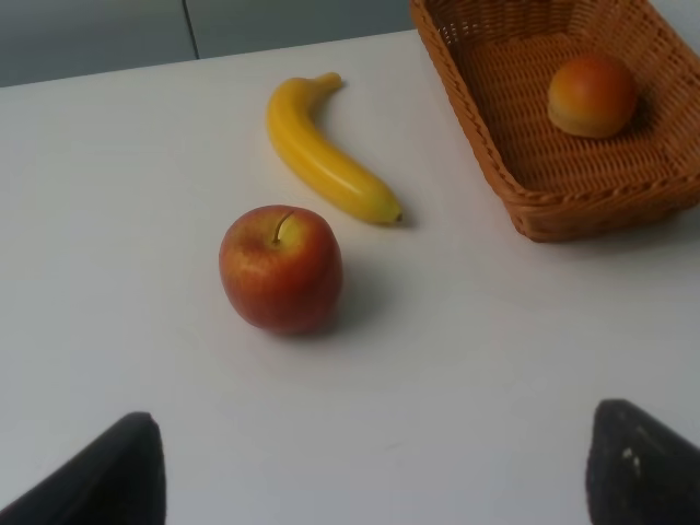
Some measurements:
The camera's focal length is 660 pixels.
### Give the depth of the basket at (x=602, y=209) relative to the camera. Roughly is fine.
Approximately 44 centimeters.

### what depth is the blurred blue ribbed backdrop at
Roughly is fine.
This image doesn't seem to have a blurred blue ribbed backdrop in it.

### distance camera the apple
Roughly is fine.
41 centimeters from the camera.

### Camera distance of the banana? Roughly is fine.
About 53 centimeters.

### depth from camera for the spot at pixel (x=241, y=43)
Roughly is fine.
Looks like 71 centimeters.

